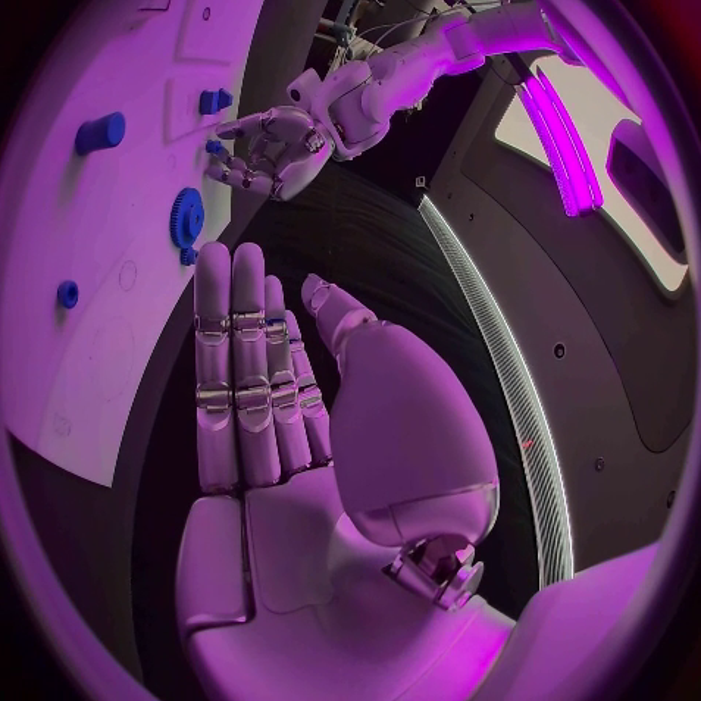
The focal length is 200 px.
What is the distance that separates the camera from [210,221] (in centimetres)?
24.7

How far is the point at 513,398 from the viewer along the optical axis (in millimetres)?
803

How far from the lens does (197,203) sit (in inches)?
6.57

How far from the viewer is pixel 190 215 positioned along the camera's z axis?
0.158m

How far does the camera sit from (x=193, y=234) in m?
0.171

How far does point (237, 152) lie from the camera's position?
0.270 metres

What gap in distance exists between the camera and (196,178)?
0.581ft
